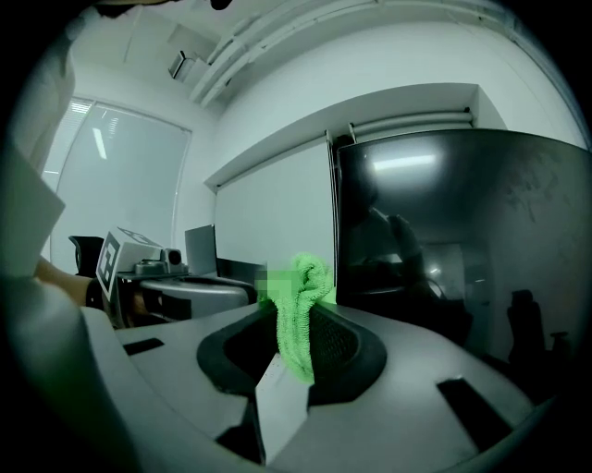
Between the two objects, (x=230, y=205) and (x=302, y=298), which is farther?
(x=230, y=205)

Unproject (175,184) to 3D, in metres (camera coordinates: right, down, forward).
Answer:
(-1.198, -0.481, 1.092)

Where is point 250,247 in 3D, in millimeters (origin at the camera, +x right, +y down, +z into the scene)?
(-342, 109, 1011)

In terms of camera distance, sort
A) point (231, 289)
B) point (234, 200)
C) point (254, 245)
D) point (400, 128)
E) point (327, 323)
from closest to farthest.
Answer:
point (327, 323) → point (231, 289) → point (400, 128) → point (254, 245) → point (234, 200)

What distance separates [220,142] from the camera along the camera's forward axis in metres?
1.192

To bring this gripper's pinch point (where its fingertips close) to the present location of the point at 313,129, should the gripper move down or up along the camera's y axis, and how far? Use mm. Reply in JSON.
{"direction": "up", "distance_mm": 652}

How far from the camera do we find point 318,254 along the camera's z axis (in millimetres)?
715

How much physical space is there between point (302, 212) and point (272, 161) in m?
0.476

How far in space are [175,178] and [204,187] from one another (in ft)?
1.067

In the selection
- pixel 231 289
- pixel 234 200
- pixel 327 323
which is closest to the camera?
pixel 327 323

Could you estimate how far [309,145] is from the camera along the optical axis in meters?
0.778

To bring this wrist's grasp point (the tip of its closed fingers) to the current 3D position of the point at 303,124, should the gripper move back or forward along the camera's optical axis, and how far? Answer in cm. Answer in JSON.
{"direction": "forward", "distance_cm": 55.6}

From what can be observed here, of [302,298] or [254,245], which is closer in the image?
[302,298]

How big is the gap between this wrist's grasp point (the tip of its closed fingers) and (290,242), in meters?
0.707

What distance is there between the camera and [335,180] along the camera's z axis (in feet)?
2.325

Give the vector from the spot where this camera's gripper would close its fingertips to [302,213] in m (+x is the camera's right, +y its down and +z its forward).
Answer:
(0.041, -0.159, 0.675)

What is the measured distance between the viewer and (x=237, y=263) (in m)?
0.762

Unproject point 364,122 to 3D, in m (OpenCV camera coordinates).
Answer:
(0.378, -0.606, 0.603)

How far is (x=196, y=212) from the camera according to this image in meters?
1.254

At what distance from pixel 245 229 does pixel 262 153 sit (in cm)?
58.3

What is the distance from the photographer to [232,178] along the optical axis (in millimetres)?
1224

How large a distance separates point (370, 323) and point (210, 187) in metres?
1.734

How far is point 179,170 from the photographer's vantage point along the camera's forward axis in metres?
1.113

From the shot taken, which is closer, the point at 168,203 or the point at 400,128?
the point at 400,128

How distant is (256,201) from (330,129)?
68.8cm

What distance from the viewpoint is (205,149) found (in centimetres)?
130.7

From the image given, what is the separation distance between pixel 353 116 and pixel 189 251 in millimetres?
1429
